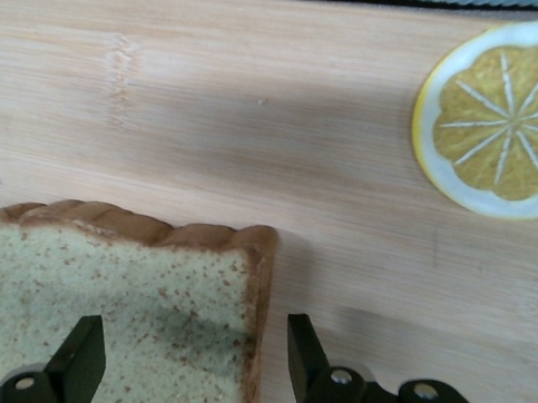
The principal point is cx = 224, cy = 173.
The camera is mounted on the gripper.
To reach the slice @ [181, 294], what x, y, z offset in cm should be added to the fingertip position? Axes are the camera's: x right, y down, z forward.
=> (-0.5, -1.5, -0.6)
